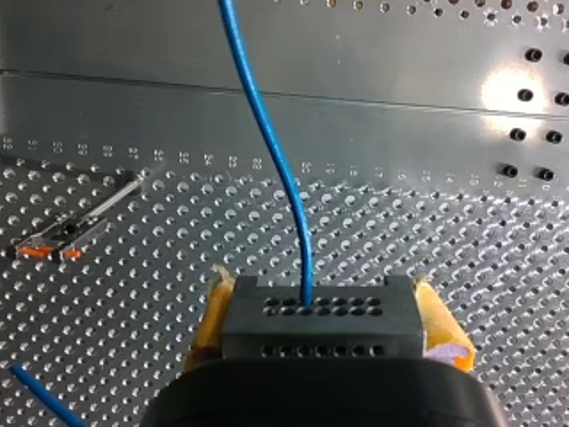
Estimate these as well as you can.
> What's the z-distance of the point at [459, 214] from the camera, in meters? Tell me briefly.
Maybe 0.446 m.
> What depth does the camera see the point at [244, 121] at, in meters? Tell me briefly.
About 0.431 m.
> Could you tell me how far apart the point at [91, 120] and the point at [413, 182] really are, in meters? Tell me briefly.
approx 0.264 m
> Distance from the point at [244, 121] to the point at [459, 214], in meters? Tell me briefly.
0.195 m or so.
